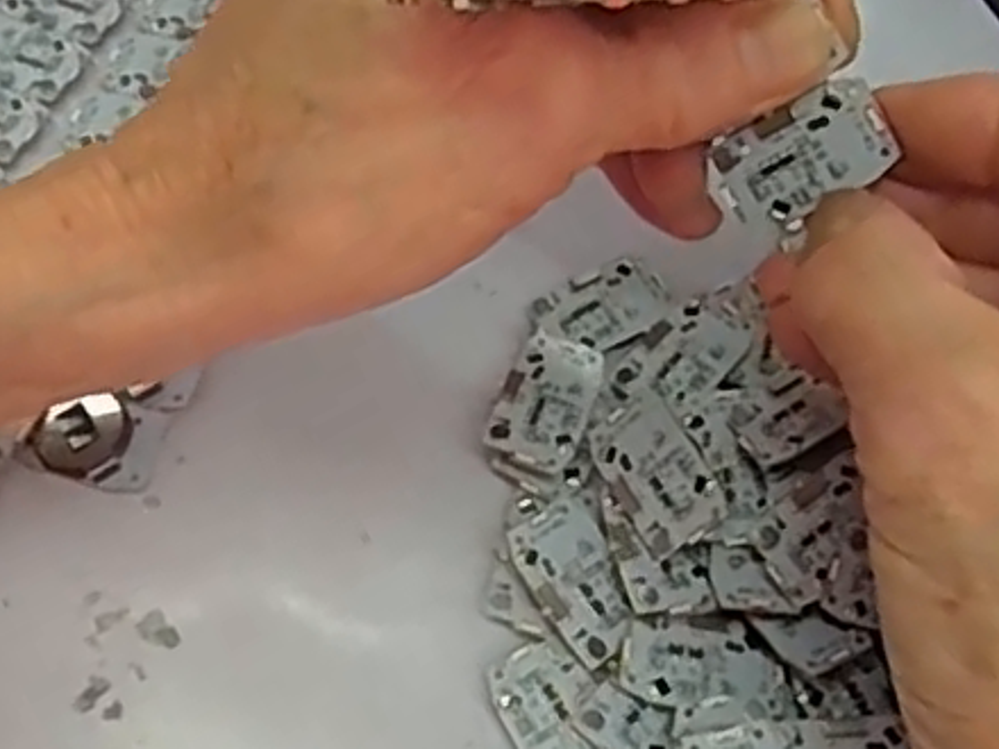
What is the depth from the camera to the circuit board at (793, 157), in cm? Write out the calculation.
Opposite edges: (714, 199), (882, 113)
Actual size across the view ≈ 3.2 cm
Size in the image = √((882 − 714)² + (199 − 113)²) = 189 px
Focal length ≈ 1270 px
Distance = focal length × actual size ÷ size in the image = 1270 × 3.2 ÷ 189 = 21.5 cm
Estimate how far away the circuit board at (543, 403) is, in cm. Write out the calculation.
Opposite edges: (572, 340), (519, 465)
Actual size across the view ≈ 2.7 cm
Size in the image = √((572 − 519)² + (465 − 340)²) = 136 px
Distance = focal length × actual size ÷ size in the image = 1270 × 2.7 ÷ 136 = 25.2 cm
